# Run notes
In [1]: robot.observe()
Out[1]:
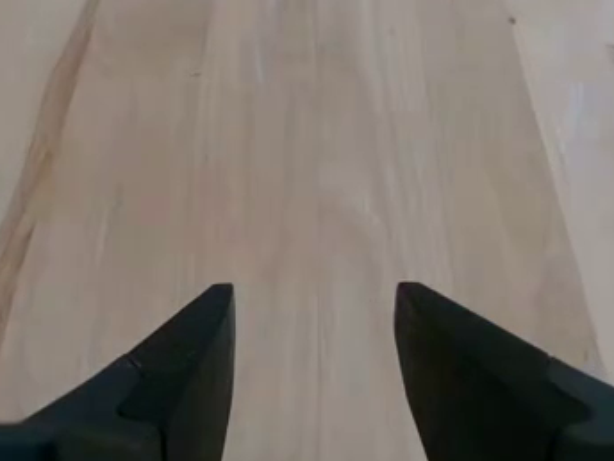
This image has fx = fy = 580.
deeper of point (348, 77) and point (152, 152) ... point (348, 77)
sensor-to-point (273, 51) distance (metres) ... 0.224
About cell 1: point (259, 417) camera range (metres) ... 0.155
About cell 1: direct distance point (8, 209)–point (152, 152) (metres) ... 0.049
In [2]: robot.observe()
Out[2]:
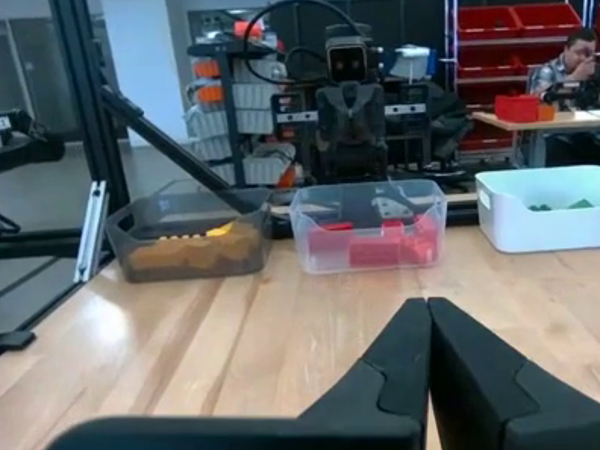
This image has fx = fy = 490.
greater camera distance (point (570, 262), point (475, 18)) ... point (475, 18)
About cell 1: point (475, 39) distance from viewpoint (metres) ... 0.250
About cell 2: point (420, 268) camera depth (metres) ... 0.570
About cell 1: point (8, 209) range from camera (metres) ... 0.169
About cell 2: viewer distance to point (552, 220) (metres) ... 0.556
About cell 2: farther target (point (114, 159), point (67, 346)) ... point (114, 159)
